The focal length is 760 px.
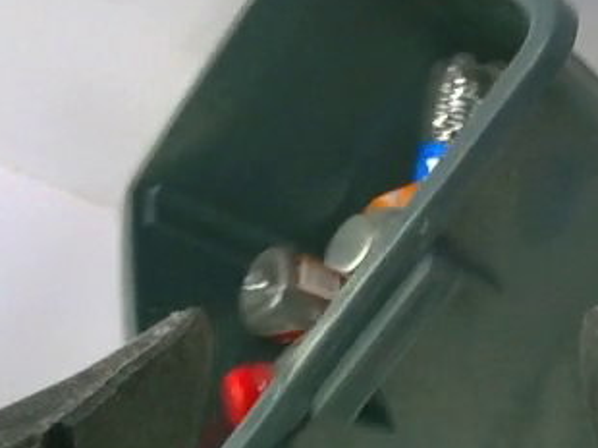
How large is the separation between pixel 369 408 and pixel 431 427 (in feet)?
0.11

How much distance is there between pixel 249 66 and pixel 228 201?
10.3cm

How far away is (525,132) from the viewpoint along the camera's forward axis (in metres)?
0.26

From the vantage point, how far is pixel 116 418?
0.11 meters

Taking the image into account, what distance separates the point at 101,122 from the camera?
0.85 m

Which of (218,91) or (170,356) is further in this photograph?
(218,91)

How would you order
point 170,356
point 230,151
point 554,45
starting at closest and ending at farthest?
point 170,356
point 554,45
point 230,151

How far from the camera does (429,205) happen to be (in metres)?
0.26

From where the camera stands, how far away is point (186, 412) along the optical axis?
139mm

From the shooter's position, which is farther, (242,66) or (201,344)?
(242,66)

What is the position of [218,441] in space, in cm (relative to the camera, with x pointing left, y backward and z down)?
(3.9, -39.1, 10.9)

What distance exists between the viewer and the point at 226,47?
528mm

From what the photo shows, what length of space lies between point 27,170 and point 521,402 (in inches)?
30.85

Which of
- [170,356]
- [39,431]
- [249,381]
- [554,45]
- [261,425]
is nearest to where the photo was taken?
[39,431]

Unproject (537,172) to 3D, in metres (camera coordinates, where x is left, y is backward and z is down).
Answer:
(-0.086, -0.266, -0.019)

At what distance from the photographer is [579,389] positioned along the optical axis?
0.34 meters

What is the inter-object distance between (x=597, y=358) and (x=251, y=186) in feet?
1.52

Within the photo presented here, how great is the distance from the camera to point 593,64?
1.982 ft

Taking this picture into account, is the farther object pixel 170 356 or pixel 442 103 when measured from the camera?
pixel 442 103

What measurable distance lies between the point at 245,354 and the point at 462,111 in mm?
213

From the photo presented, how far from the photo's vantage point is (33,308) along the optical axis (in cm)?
93.1

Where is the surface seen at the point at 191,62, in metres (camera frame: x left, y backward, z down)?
(0.096, -0.723, -0.149)

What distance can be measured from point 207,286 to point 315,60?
0.569 feet
